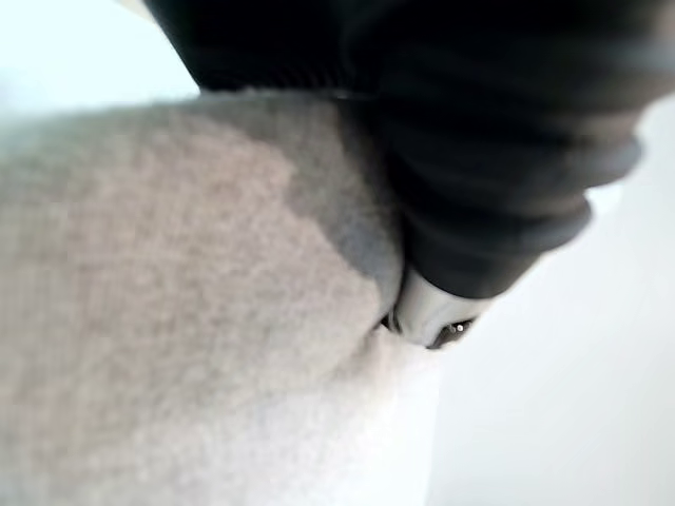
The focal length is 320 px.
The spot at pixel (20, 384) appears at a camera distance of 5.1 cm.
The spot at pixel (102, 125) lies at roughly 5.6 cm from the camera.
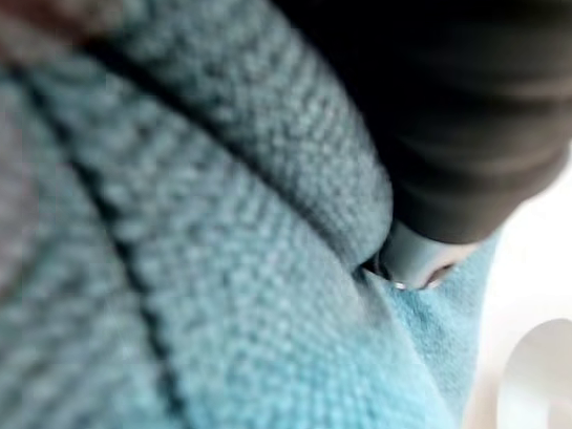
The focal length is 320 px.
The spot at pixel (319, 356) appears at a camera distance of 6.0 cm.
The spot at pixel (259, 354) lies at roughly 5.3 cm from the camera.
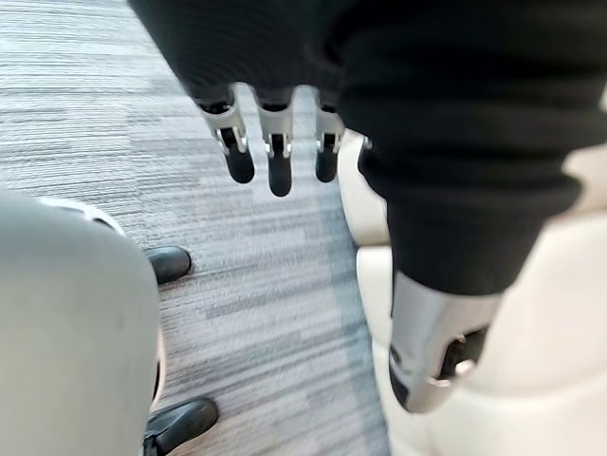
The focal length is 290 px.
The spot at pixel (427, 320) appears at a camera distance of 7.1 cm.
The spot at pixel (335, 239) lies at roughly 68.1 cm from the camera.
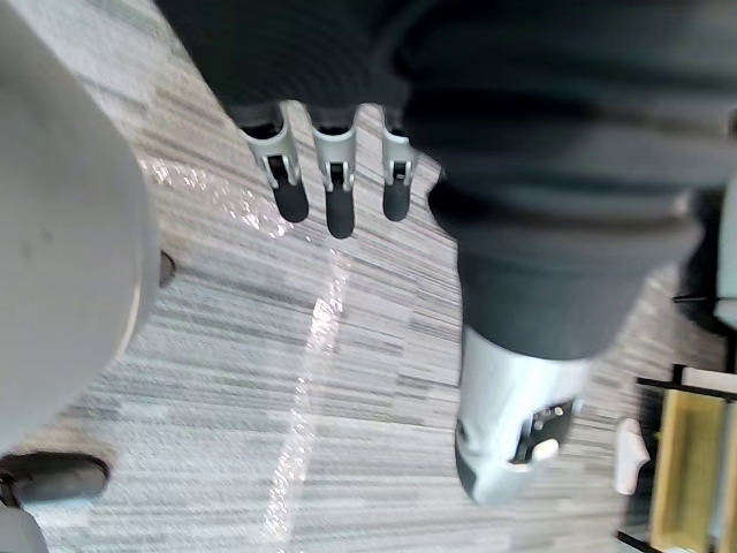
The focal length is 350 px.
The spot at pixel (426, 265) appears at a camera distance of 83.9 cm.
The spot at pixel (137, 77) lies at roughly 51.8 cm from the camera.
